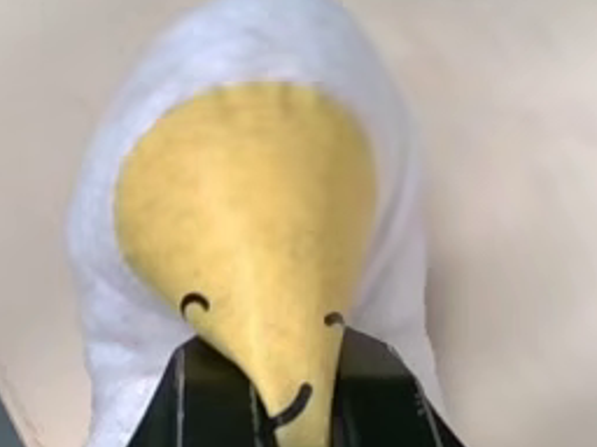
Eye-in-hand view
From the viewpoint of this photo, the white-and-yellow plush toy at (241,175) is 8 centimeters away.
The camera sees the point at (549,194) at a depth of 24 centimeters.
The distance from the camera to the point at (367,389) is 7 centimeters.
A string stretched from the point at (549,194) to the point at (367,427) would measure 18 centimeters.
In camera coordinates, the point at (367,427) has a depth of 7 centimeters.
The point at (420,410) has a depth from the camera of 7 centimeters.
